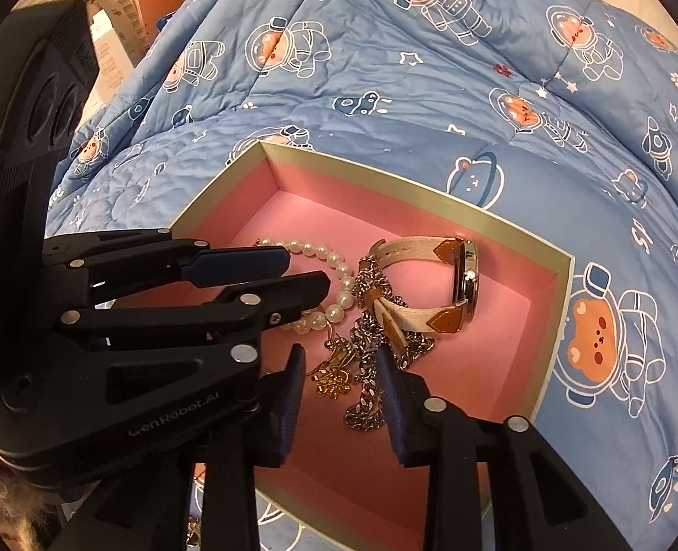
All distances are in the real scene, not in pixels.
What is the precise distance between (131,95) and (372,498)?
1.725 ft

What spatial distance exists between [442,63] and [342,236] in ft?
0.818

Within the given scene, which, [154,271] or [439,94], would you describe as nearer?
[154,271]

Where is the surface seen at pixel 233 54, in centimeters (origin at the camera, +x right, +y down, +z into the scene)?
(-12.9, -27.2, 25.0)

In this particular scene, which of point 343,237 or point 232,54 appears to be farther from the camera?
point 232,54

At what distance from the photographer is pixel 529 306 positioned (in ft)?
0.445

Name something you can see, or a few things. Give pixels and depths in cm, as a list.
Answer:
- gold pendant (335, 377): 13.5 cm

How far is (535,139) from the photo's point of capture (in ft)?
0.649

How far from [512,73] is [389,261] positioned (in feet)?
0.938

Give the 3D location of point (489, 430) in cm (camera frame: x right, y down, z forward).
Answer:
(4.6, 4.7, 6.8)

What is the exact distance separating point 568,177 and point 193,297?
0.899ft

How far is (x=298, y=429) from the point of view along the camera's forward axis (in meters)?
0.126

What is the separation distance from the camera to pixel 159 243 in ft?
0.361

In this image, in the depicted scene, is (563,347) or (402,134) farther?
(402,134)

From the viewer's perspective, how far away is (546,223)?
137 mm

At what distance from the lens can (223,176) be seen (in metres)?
0.156

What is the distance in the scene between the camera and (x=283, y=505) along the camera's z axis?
0.070 metres

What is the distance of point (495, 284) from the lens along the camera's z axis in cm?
14.5
